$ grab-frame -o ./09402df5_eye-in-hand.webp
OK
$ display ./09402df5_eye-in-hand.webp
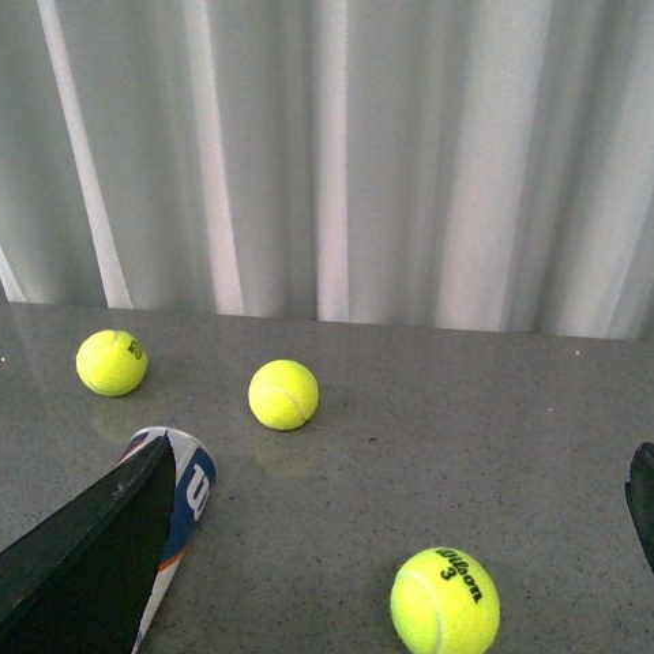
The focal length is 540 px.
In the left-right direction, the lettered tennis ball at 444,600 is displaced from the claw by 1.8 in to the right.
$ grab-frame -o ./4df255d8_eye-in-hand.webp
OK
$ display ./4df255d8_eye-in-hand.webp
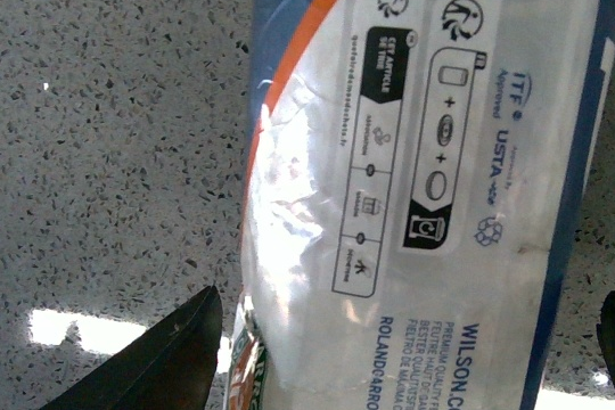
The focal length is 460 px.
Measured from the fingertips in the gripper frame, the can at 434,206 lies 0.1 in to the right, 1.3 in up and 0.6 in back.
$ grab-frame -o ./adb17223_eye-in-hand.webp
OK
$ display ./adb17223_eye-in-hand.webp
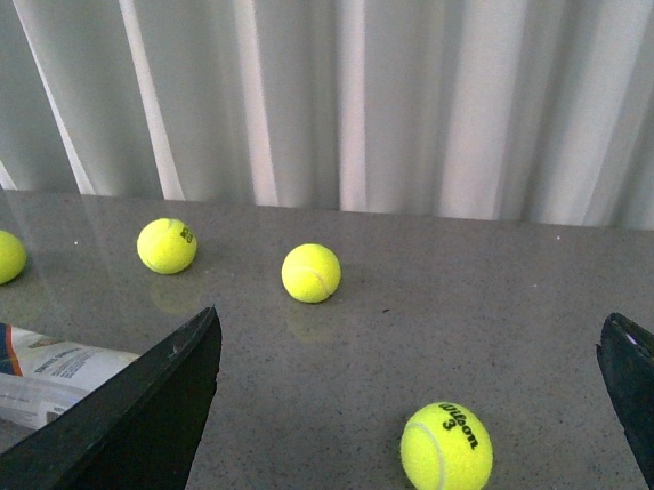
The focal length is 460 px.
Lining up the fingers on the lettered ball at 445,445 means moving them 1.8 in to the right and 8.5 in down.
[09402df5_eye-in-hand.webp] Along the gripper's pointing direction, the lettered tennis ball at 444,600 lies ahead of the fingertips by 4.5 in.
